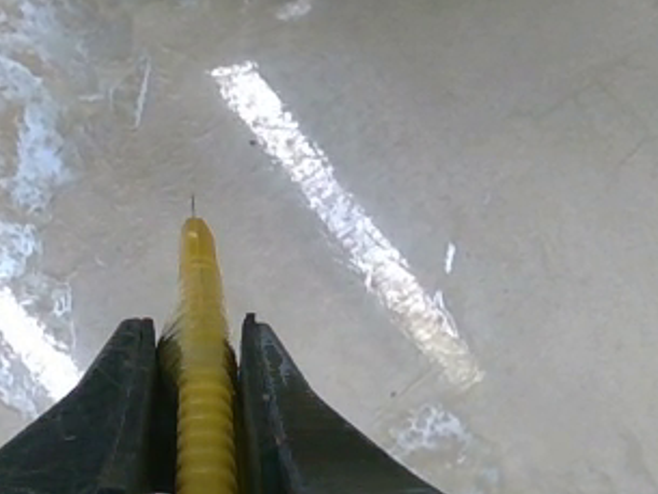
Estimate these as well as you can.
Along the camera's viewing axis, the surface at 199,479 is 10 cm out.
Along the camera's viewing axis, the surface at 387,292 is 29 cm out.
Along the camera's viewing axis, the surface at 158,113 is 27 cm out.
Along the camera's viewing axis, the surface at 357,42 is 28 cm out.
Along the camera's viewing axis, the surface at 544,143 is 29 cm out.
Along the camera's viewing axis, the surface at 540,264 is 30 cm out.
